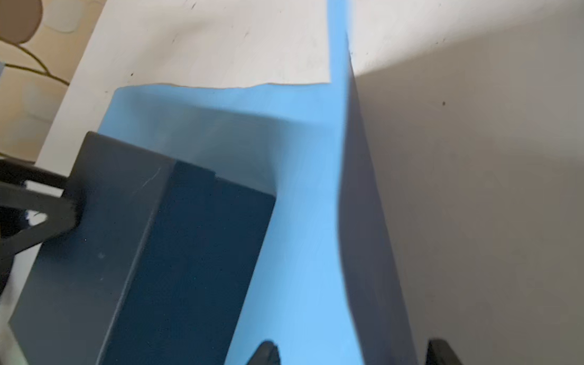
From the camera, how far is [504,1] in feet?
0.534

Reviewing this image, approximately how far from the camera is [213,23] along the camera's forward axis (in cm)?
36.8

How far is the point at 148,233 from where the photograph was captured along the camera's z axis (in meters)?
0.191

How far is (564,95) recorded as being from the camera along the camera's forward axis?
0.442 feet

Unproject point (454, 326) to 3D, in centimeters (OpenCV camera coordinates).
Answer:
(7.1, 5.9, 14.8)

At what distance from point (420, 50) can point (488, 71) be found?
0.043m

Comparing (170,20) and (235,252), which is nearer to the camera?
(235,252)

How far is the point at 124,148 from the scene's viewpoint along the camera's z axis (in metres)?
0.229

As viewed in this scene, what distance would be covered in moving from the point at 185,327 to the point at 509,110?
20.1 cm

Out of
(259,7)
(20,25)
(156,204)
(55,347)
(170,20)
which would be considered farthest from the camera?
(20,25)

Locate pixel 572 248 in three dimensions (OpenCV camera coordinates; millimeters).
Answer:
(109, 24, 123)

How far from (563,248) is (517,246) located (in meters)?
0.017

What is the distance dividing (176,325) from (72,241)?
0.088 metres

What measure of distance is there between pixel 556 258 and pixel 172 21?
17.64 inches

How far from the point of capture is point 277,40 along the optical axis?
0.941 ft

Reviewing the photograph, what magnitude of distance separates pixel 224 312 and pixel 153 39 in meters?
0.357

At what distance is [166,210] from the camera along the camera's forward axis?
0.194 m

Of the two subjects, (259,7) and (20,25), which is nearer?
(259,7)

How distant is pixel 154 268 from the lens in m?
0.196

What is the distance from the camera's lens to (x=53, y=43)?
26.55 inches

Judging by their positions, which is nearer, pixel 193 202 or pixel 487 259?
pixel 487 259

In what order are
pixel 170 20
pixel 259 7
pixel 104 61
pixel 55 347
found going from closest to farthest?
1. pixel 55 347
2. pixel 259 7
3. pixel 170 20
4. pixel 104 61

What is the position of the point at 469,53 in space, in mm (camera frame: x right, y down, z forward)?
(94, -64, 169)
